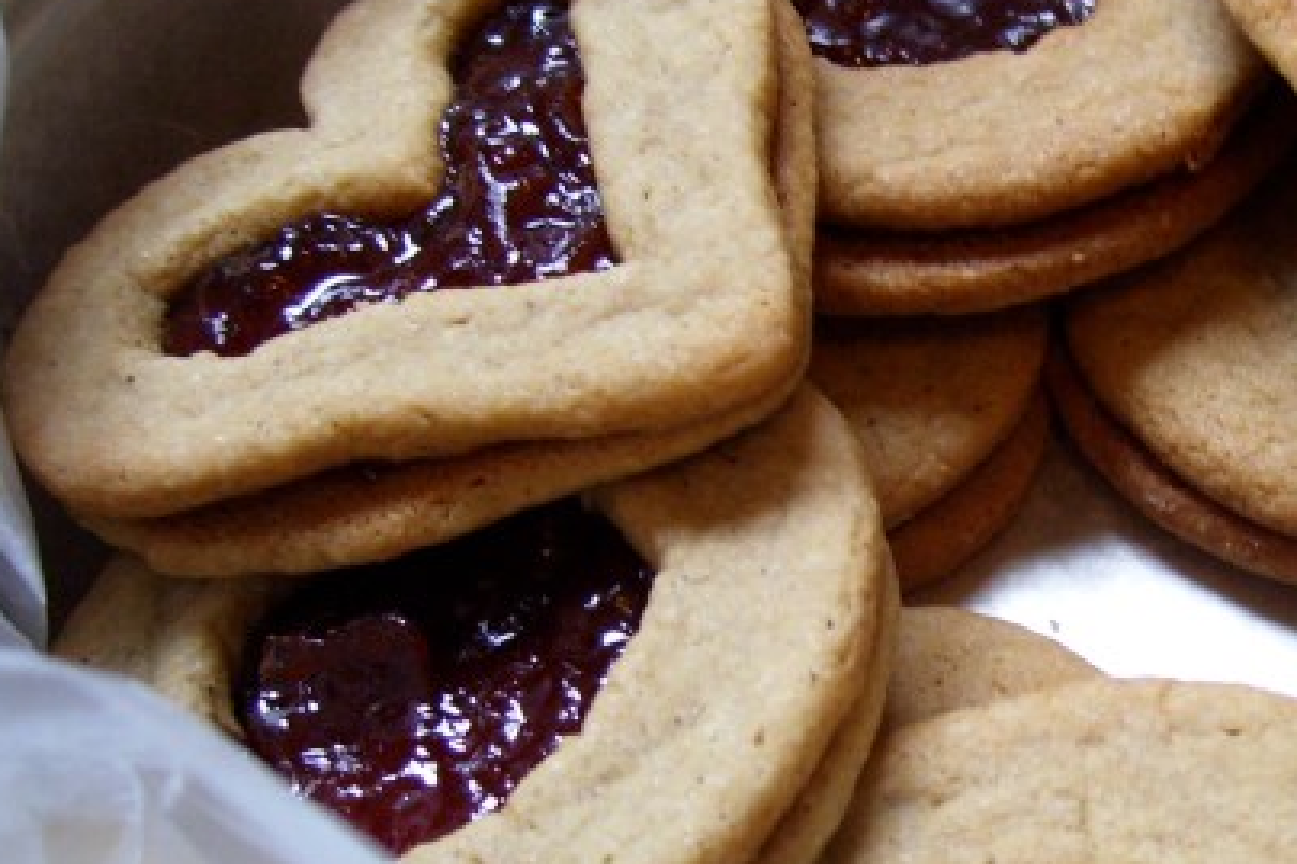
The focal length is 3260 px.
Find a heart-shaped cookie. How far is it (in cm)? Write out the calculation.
Position in the image: (390, 165)
Endpoints: (24, 448), (807, 56)
Span in the image = sqrt((807 - 24)**2 + (448 - 56)**2) = 876 px
Actual span ~ 6.1 cm
Depth = focal length * actual span / span in the image = 3260 * 6.1 / 876 = 22.7 cm
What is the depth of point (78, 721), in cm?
19.1
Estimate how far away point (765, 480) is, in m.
0.227
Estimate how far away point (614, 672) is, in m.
0.217
